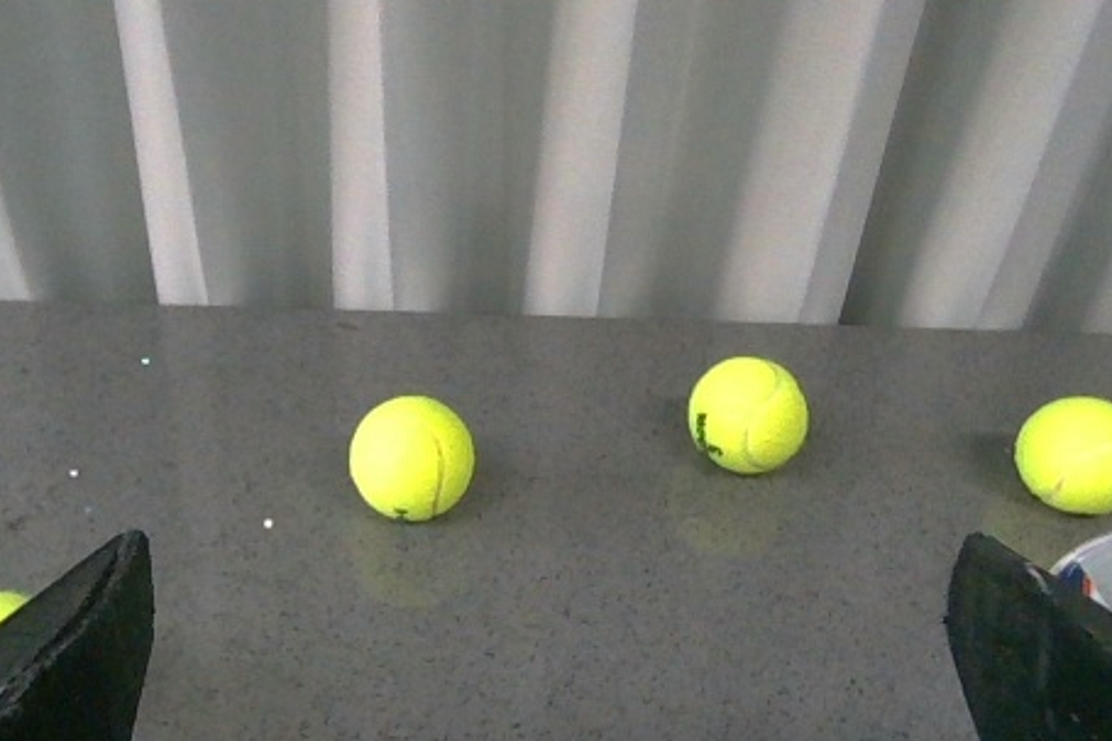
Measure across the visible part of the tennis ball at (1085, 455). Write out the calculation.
Real size ≈ 6.7 cm
Edges: (1085, 397), (1085, 514)
Apparent size = 514 - 397 = 117 px
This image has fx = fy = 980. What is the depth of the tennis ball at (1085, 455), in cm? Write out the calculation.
Depth = focal length * real size / apparent size = 980 * 6.7 / 117 = 56.1 cm
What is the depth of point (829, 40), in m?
0.639
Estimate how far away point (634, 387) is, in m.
0.670
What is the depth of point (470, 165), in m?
0.696
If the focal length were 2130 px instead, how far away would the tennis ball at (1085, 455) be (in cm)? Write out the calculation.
Depth = focal length * real size / apparent size = 2130 * 6.7 / 117 = 122.0 cm
